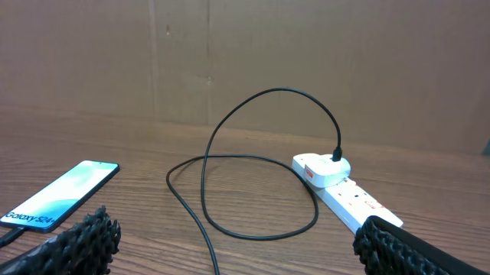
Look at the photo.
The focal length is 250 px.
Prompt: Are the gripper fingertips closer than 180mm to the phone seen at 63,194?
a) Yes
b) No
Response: b

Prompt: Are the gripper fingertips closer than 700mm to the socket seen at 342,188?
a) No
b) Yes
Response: b

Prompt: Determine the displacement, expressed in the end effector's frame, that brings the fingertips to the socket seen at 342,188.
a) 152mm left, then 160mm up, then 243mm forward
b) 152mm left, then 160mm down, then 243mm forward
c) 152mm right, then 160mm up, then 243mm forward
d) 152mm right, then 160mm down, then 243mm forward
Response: d

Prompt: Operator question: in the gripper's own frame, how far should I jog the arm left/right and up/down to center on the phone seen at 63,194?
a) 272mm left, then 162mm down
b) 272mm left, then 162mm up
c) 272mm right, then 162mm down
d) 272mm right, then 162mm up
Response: a

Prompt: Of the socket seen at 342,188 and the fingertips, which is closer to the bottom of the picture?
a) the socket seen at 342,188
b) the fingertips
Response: b

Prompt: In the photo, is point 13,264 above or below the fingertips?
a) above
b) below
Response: b

